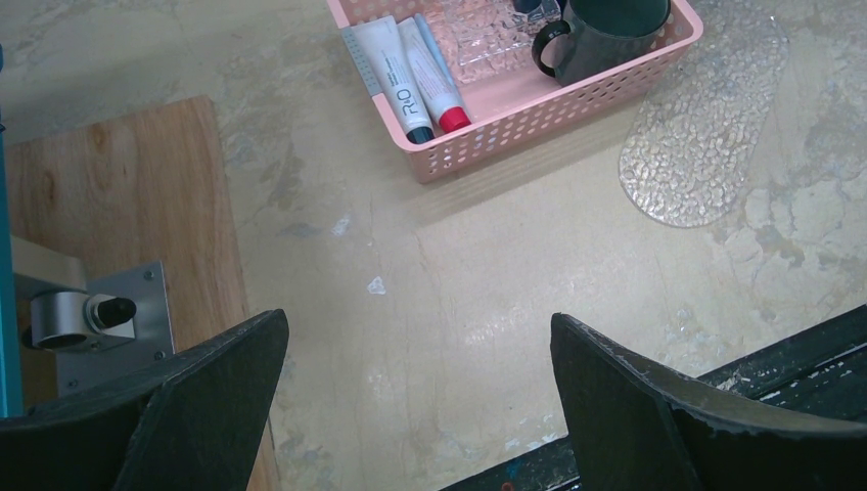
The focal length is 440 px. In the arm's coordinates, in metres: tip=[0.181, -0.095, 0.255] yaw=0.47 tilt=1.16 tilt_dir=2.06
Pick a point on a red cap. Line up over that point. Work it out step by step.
Red cap: pixel (456, 113)
Going straight down, the gripper lands at: (440, 365)
Offset right in the image ≈ 0.016 m
Offset up in the image ≈ 0.234 m
Image right, in the arm's axes = (cos(yaw), sin(yaw)) = (cos(0.47), sin(0.47)) = (0.892, 0.453)
Image up, in the arm's axes = (-sin(yaw), cos(yaw)) = (-0.453, 0.892)
Move = offset right × image right + offset up × image up = 0.016 × (0.892, 0.453) + 0.234 × (-0.453, 0.892) = (-0.092, 0.216) m
New position = tip + move = (0.181, -0.095) + (-0.092, 0.216) = (0.089, 0.121) m
Length of the move = √((-0.092)² + 0.216²) = 0.235 m
Lined up to begin with (within 0.02 m)? 0.235 ≥ 0.02, so no
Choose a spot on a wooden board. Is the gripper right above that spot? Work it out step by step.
Wooden board: pixel (119, 193)
Going straight down, the gripper lands at: (440, 365)
Offset right in the image ≈ -0.316 m
Offset up in the image ≈ 0.160 m
Image right, in the arm's axes = (cos(yaw), sin(yaw)) = (cos(0.47), sin(0.47)) = (0.892, 0.453)
Image up, in the arm's axes = (-sin(yaw), cos(yaw)) = (-0.453, 0.892)
Move = offset right × image right + offset up × image up = -0.316 × (0.892, 0.453) + 0.160 × (-0.453, 0.892) = (-0.354, 0.000) m
New position = tip + move = (0.181, -0.095) + (-0.354, 0.000) = (-0.173, -0.095) m
Length of the move = √((-0.354)² + 0.000²) = 0.354 m
Lined up (within 0.02 m)? 0.354 ≥ 0.02, so no
